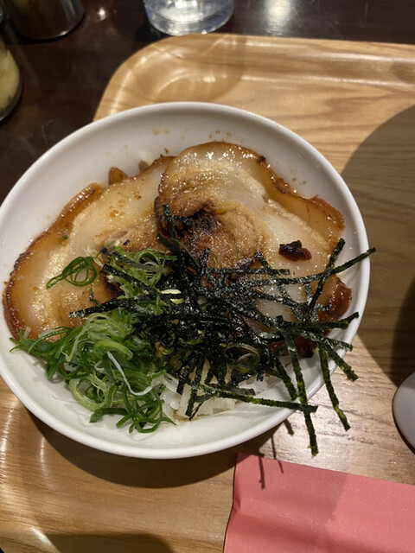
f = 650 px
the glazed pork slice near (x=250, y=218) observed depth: 24.1 centimetres
